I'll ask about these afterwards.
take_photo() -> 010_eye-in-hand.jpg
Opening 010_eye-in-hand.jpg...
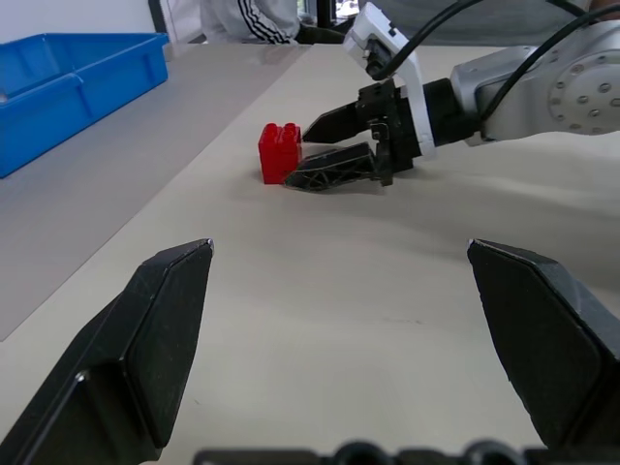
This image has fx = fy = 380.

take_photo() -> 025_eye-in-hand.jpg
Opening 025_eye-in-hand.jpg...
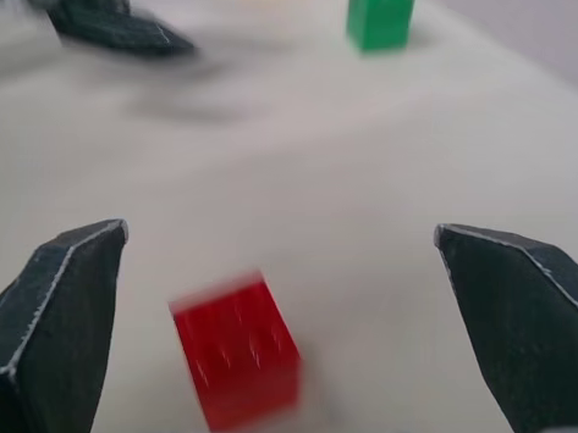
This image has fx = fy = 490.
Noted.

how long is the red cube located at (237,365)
Approximately 1.7 inches.
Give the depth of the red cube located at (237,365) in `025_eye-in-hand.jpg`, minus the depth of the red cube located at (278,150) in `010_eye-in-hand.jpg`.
-6.5 inches.
